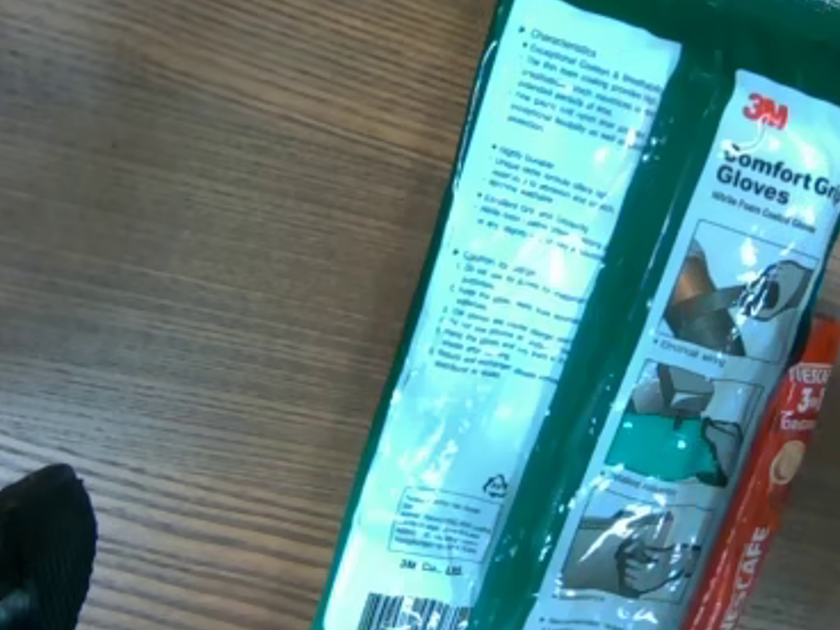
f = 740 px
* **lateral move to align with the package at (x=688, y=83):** 0.064 m to the right
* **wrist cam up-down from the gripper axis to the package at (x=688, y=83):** 0.018 m up
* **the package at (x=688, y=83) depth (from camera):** 0.223 m
